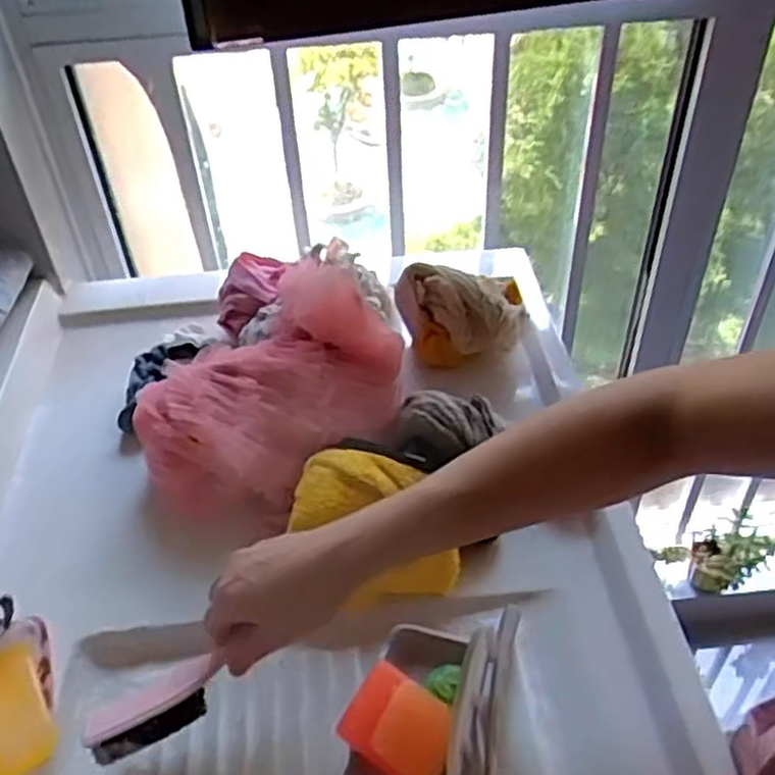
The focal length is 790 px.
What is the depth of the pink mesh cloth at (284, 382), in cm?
71.1
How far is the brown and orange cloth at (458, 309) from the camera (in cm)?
79.9
